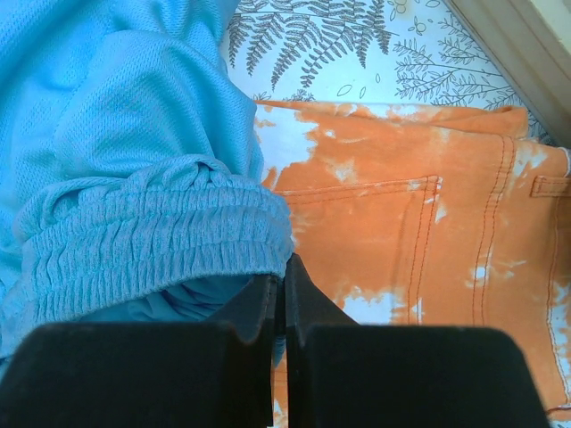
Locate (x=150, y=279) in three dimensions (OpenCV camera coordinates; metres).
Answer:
(-0.045, 0.021, 0.117)

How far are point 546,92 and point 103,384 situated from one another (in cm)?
30.8

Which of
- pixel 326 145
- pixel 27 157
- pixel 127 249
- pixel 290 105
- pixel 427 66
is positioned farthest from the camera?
pixel 427 66

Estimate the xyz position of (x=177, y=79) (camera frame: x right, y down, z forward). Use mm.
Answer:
(-51, -65, 163)

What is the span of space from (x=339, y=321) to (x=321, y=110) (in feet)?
0.594

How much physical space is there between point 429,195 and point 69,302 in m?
0.202

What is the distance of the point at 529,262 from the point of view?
0.784 feet

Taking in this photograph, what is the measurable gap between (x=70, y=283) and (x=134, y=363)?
0.344ft

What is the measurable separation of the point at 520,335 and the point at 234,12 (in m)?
0.284

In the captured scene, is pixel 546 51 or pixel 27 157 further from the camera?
pixel 546 51

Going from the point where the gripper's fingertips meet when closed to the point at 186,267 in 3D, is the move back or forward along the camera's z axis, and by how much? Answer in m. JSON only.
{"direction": "back", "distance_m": 0.032}

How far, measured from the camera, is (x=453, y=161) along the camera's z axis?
223mm

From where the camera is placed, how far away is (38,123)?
0.167 meters

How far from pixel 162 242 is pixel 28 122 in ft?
0.358

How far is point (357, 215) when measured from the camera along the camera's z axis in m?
0.224

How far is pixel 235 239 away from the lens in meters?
0.124

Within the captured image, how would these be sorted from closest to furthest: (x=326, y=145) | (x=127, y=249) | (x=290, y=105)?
(x=127, y=249), (x=326, y=145), (x=290, y=105)

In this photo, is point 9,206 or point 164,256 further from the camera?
point 9,206

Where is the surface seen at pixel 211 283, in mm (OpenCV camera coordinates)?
(-30, 26, 140)

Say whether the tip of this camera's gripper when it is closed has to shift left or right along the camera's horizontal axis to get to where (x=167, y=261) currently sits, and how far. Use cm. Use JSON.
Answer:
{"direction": "left", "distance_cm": 3.9}

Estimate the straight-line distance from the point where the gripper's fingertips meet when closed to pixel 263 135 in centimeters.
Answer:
8.7

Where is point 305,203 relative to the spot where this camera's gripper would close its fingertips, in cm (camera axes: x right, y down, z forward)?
(1.4, -2.8, 6.8)

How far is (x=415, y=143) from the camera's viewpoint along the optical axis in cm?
21.8

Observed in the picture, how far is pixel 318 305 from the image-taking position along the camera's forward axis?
0.296ft

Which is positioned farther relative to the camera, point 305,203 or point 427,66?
point 427,66

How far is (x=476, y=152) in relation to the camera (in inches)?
8.81

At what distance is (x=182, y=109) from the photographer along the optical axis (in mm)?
166
